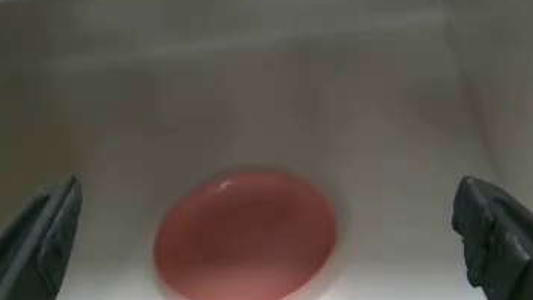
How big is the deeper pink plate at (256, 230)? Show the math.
Real span ≈ 15.1 cm
Edges: (182, 296), (310, 184)
Apparent span = sqrt((310 - 182)^2 + (296 - 184)^2) = 170 px
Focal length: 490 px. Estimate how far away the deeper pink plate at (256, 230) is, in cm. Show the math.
Distance from the camera = focal length * real span / apparent span = 490 * 15.1 / 170 = 43.5 cm
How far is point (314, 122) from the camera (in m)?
0.534
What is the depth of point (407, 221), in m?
0.425
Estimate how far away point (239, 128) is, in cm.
55.5
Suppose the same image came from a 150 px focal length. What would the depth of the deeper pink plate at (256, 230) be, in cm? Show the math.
Distance from the camera = focal length * real span / apparent span = 150 * 15.1 / 170 = 13.3 cm
